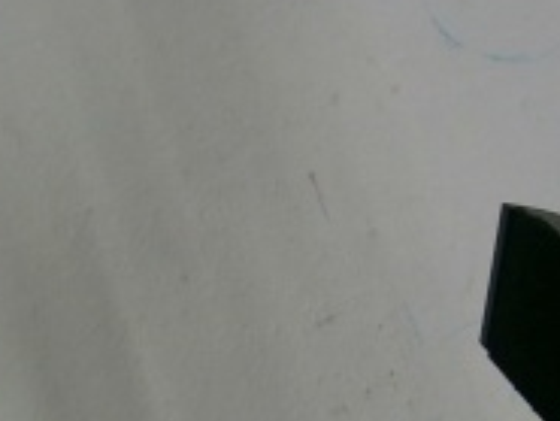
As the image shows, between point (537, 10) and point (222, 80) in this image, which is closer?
point (222, 80)

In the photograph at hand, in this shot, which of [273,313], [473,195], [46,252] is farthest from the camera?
[473,195]

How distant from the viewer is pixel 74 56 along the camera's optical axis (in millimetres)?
189

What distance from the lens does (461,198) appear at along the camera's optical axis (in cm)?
23.2

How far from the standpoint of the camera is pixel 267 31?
0.213 m

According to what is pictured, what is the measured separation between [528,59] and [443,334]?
10.2cm

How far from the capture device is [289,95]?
214 millimetres

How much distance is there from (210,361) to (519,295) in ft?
0.365

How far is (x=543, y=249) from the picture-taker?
99 millimetres

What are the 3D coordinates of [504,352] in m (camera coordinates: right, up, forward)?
(0.034, -0.022, 0.110)

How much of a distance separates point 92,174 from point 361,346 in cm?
9.9

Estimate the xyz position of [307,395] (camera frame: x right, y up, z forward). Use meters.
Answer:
(0.007, -0.056, 0.205)

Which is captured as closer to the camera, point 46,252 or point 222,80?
point 46,252

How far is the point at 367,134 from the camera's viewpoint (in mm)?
222

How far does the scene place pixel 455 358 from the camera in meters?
0.225

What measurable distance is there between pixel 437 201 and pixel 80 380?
5.05 inches

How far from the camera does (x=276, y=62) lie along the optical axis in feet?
0.700

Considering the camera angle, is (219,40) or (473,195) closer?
(219,40)

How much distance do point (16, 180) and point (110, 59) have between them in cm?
4.7

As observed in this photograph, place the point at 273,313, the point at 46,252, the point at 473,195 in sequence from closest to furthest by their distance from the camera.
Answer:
the point at 46,252
the point at 273,313
the point at 473,195

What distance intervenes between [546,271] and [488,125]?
150 millimetres

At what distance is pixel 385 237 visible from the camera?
0.221 meters

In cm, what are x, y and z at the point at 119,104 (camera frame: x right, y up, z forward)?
(-4.8, 3.2, 19.3)
